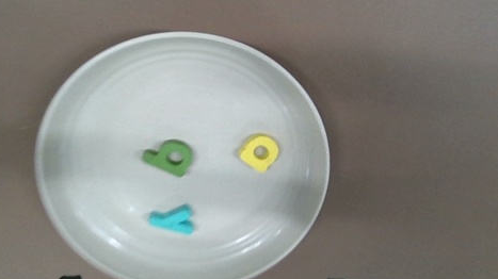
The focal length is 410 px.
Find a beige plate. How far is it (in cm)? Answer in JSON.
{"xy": [180, 83], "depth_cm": 27.9}
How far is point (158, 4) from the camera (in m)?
0.264
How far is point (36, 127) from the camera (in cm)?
29.0
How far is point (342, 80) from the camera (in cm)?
29.0
